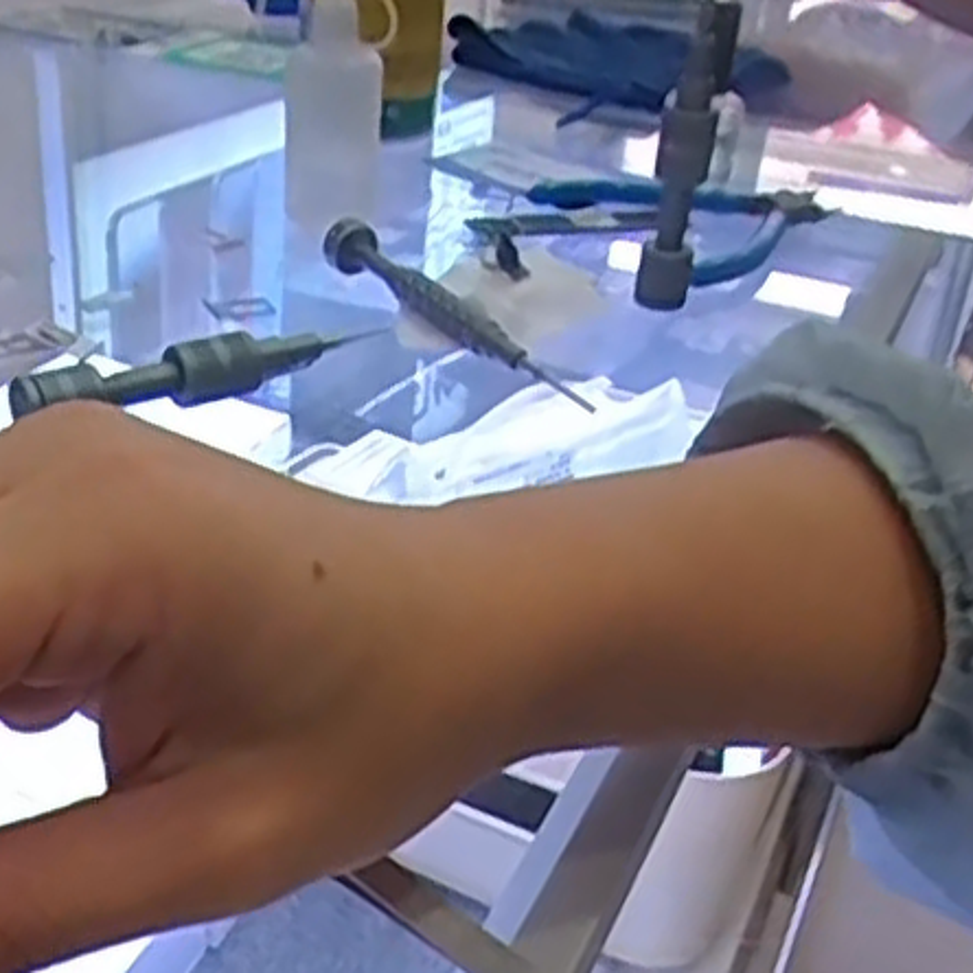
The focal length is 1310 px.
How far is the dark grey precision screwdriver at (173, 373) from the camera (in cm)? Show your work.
Edge pixels: (10, 409), (385, 330)
Real size across the line of sight ~ 10.3 cm
Size in pixels = sqrt((385 - 10)**2 + (409 - 330)**2) = 383 px
Distance = focal length * real size / size in pixels = 1310 * 10.3 / 383 = 35.2 cm
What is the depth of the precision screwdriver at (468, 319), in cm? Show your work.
Edge pixels: (334, 223), (592, 413)
Real size across the line of sight ~ 10.0 cm
Size in pixels = sqrt((592 - 334)**2 + (413 - 223)**2) = 320 px
Distance = focal length * real size / size in pixels = 1310 * 10.0 / 320 = 40.9 cm
